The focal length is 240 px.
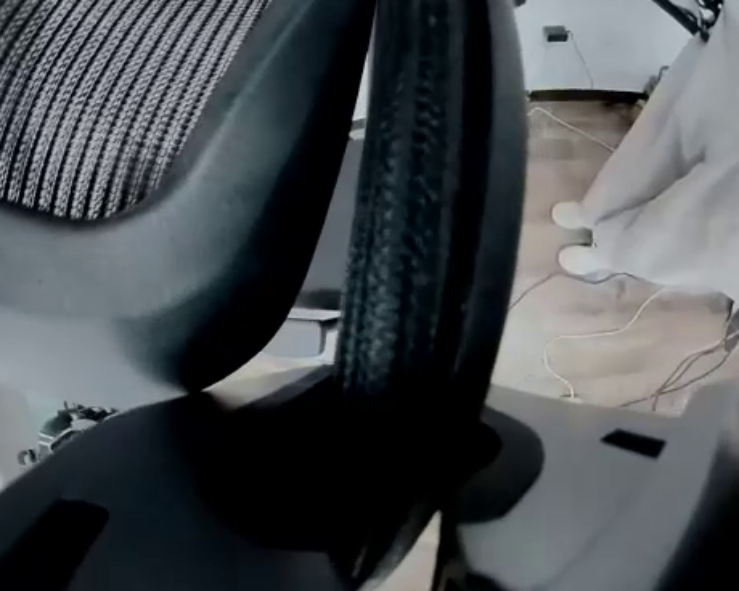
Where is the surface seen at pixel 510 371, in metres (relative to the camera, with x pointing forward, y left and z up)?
(0.872, -0.542, -0.311)

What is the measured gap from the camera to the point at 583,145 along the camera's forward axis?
2.204ft

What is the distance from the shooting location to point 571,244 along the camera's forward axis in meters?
0.750

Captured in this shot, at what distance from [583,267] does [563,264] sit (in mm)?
79

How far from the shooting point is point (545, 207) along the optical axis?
0.775 meters

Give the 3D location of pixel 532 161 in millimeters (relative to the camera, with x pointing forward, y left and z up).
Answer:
(769, -664, 516)

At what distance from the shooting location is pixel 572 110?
659 millimetres

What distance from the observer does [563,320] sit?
78.3 cm

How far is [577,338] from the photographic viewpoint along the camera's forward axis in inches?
30.03

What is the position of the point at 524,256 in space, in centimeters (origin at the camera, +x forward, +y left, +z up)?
(82.5, -59.2, 13.4)

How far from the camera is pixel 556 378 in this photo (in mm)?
801

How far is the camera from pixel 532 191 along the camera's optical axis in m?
0.787

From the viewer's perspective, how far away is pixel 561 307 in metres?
0.782

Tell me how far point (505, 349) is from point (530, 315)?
0.530ft
